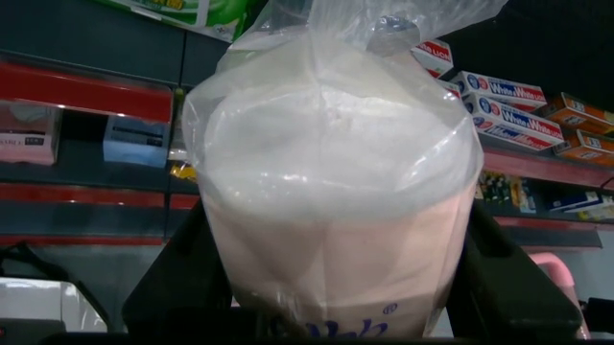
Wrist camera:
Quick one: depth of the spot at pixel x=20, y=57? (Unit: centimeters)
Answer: Its depth is about 28.4 centimeters.
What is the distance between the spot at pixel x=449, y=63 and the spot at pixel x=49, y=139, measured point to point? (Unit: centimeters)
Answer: Approximately 70.5 centimeters.
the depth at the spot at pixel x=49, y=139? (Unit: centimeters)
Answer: The spot at pixel x=49, y=139 sits about 59.6 centimeters away.
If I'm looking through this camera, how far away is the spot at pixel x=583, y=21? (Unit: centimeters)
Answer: Somewhere near 63.8 centimeters.
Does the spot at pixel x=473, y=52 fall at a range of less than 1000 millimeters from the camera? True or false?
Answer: true
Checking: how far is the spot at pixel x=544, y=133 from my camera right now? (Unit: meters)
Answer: I'd estimate 0.510 meters.
